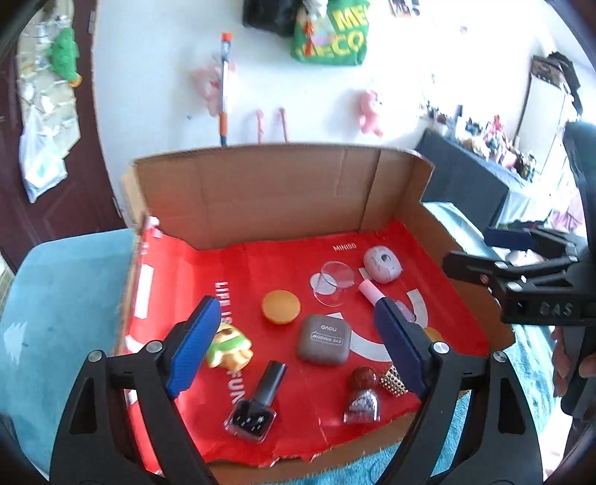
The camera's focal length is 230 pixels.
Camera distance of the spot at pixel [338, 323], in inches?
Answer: It's 8.2 inches away.
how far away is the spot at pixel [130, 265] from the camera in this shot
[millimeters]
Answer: It's about 173 millimeters away.
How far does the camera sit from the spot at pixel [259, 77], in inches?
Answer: Depth: 32.7 inches.
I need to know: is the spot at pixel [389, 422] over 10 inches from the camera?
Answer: Nope
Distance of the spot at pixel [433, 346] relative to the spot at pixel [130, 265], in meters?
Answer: Straight line: 0.231 meters.
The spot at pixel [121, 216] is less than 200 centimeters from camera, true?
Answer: Yep
